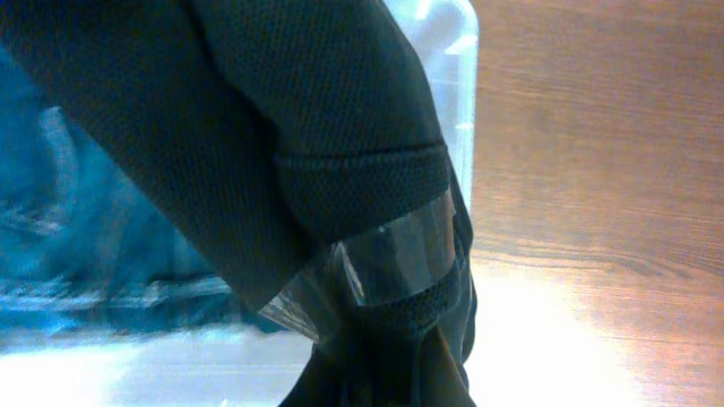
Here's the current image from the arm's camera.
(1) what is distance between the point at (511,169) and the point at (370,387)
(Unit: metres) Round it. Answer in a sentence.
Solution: The vector from the point at (511,169) to the point at (370,387) has a length of 0.37 metres.
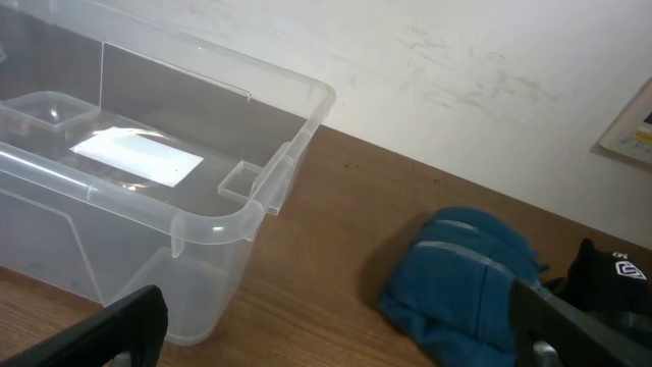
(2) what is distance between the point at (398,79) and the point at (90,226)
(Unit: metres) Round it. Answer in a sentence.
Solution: The vector from the point at (398,79) to the point at (90,226) has a length of 0.51 metres.
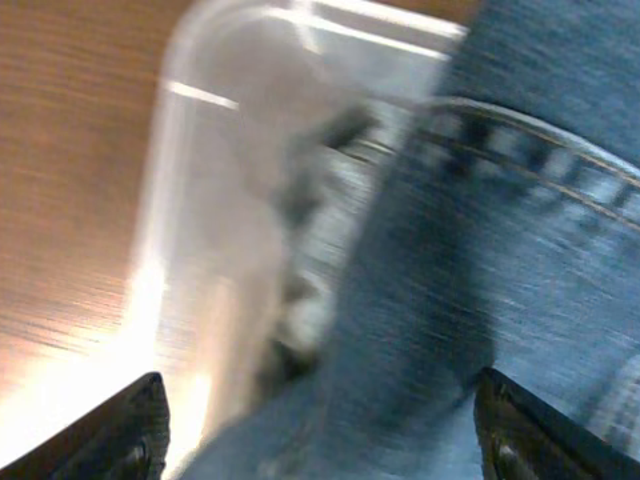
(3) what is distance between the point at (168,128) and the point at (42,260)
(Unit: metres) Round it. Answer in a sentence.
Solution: The vector from the point at (168,128) to the point at (42,260) has a length of 0.13 metres.
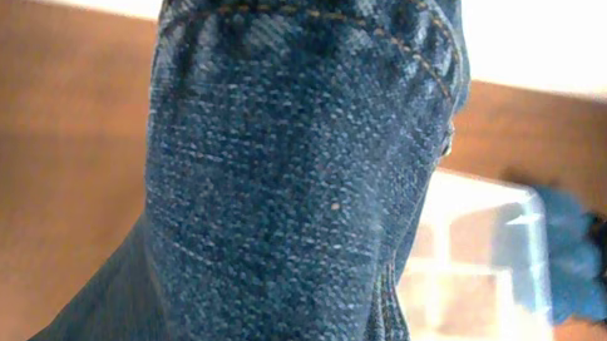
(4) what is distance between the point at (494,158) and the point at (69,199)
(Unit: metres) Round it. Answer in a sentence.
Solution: The vector from the point at (494,158) to the point at (69,199) has a length of 0.64 metres.
